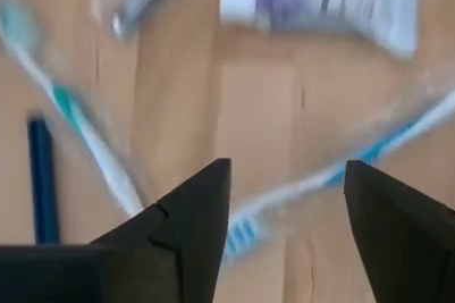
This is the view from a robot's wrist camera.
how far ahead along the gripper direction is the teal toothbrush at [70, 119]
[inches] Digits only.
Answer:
3.8
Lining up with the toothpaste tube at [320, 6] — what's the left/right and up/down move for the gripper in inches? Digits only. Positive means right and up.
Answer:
0.7, 1.6
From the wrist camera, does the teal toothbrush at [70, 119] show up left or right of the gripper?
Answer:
left
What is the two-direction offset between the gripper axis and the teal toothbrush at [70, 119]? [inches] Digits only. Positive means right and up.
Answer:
-4.6, -0.9
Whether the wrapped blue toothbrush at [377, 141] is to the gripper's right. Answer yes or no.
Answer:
Yes
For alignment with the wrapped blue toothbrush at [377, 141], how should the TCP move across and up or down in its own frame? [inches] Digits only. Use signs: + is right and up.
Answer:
1.8, -0.9
